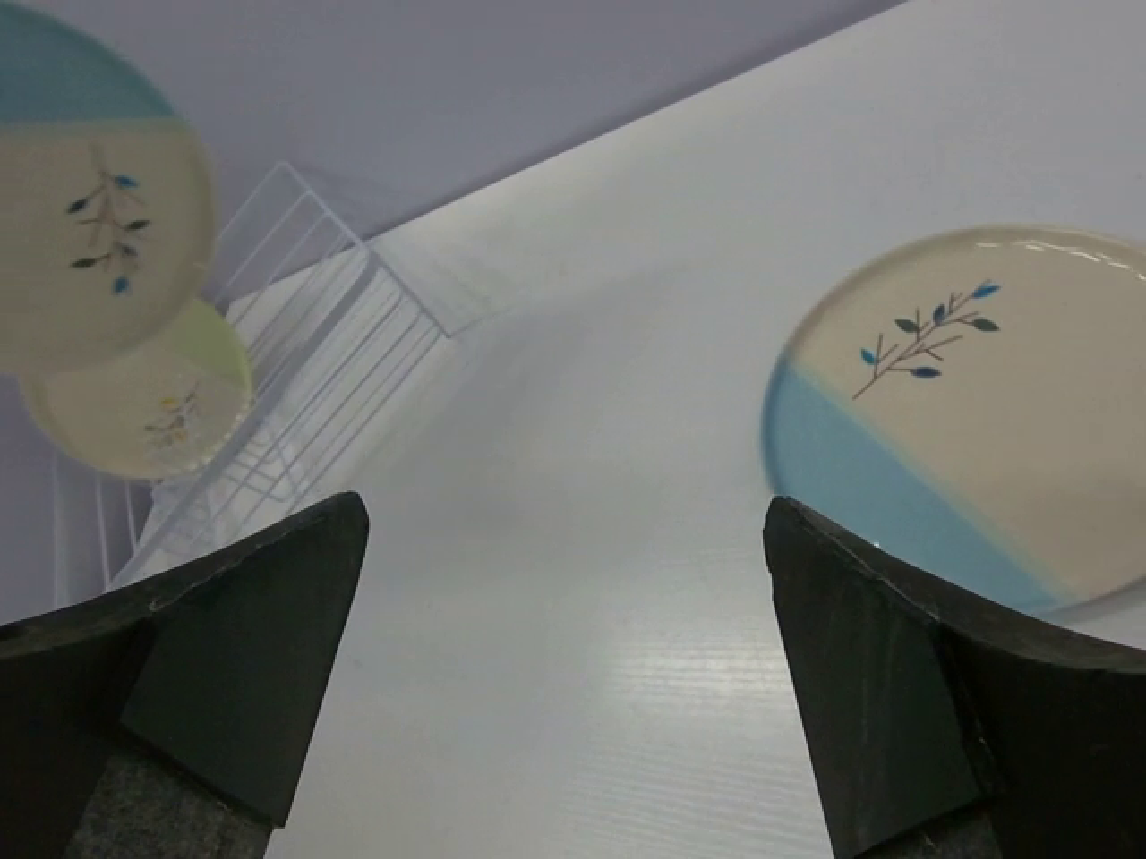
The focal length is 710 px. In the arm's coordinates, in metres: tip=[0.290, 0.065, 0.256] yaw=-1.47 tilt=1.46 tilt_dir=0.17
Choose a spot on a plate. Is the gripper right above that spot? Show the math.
Plate: at (104, 179)
Where the gripper would land: (876, 700)
Error right in the image ~ -0.321 m
Error up in the image ~ 0.288 m
Image right, in the arm's axes = (cos(yaw), sin(yaw)) = (cos(-1.47), sin(-1.47)) = (0.101, -0.995)
Image up, in the arm's axes = (-sin(yaw), cos(yaw)) = (0.995, 0.101)
Move = error right * image right + error up * image up = -0.321 * (0.101, -0.995) + 0.288 * (0.995, 0.101) = (0.254, 0.348) m
New position = tip + move = (0.290, 0.065) + (0.254, 0.348) = (0.544, 0.413) m
Length of the move = sqrt(0.254**2 + 0.348**2) = 0.431 m
Lined up (within 0.02 m)? 0.431 >= 0.02, so no
